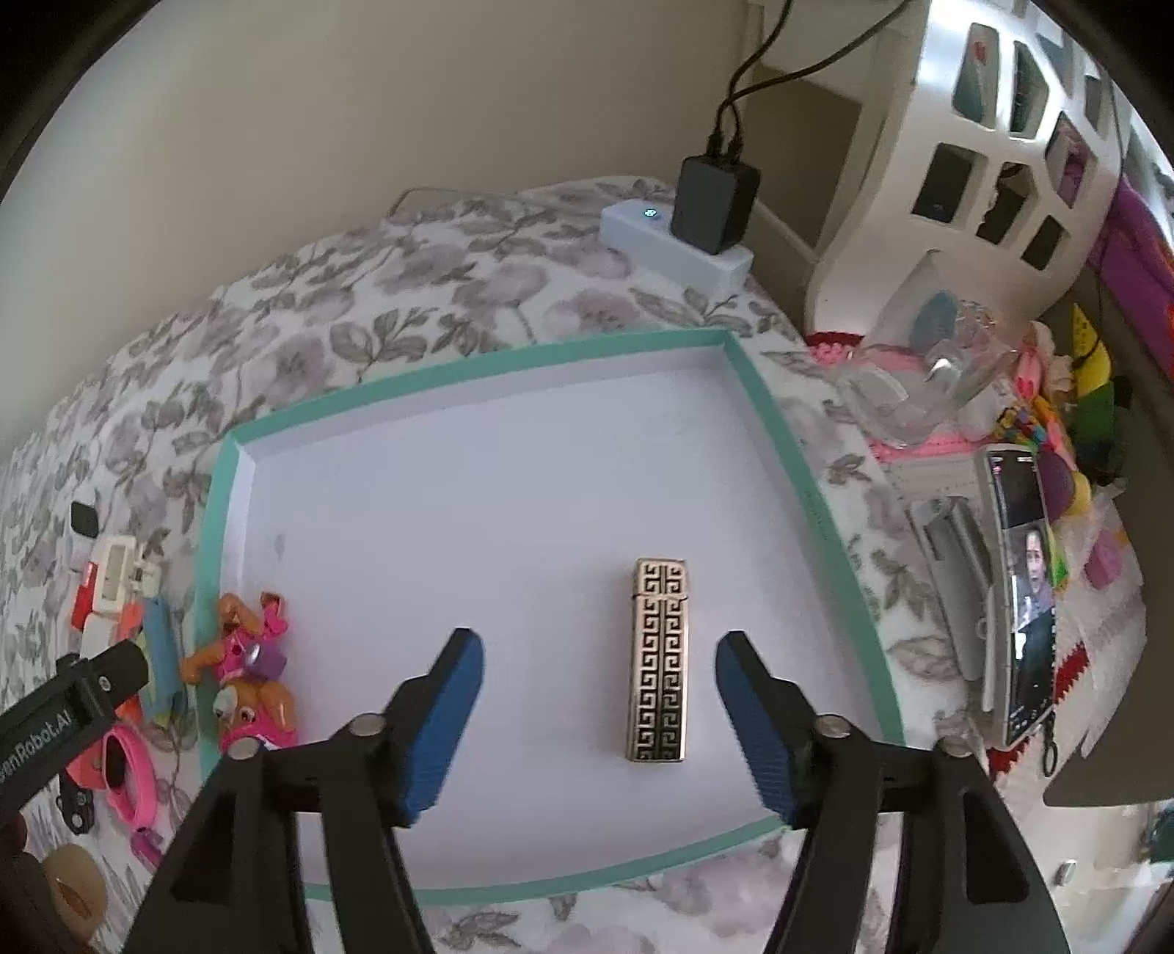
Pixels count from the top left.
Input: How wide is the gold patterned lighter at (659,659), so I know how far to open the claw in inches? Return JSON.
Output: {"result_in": 0.8}
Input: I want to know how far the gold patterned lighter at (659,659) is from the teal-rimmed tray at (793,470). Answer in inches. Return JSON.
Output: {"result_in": 4.3}
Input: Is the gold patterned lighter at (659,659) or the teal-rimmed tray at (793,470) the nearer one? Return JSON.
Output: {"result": "gold patterned lighter"}
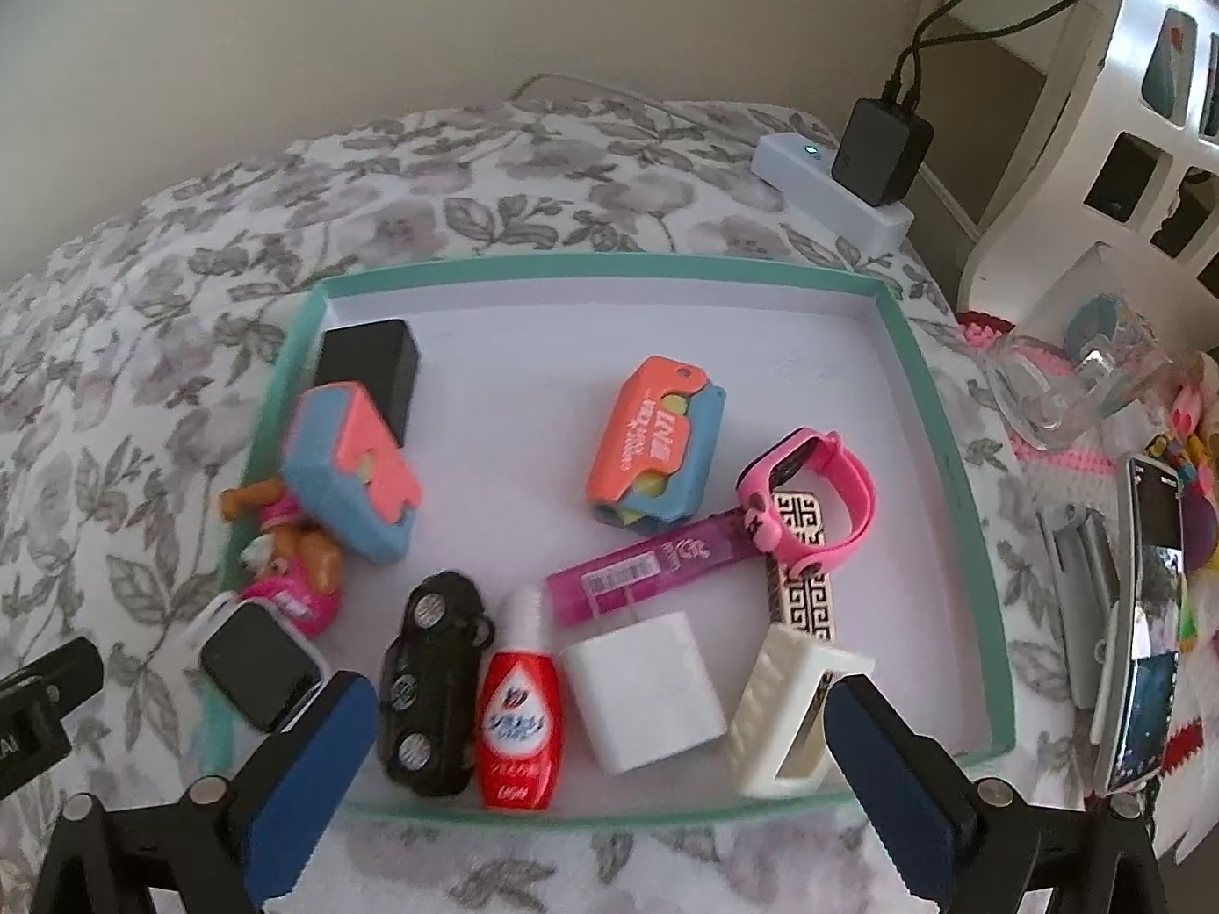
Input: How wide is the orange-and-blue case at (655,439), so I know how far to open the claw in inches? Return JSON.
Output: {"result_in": 1.6}
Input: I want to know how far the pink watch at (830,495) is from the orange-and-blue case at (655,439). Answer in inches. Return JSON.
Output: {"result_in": 3.2}
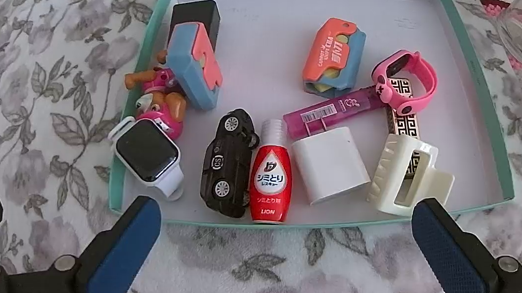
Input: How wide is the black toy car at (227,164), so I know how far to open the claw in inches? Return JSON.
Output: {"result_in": 1.3}
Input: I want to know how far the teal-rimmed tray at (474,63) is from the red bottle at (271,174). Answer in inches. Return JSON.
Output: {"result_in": 7.9}
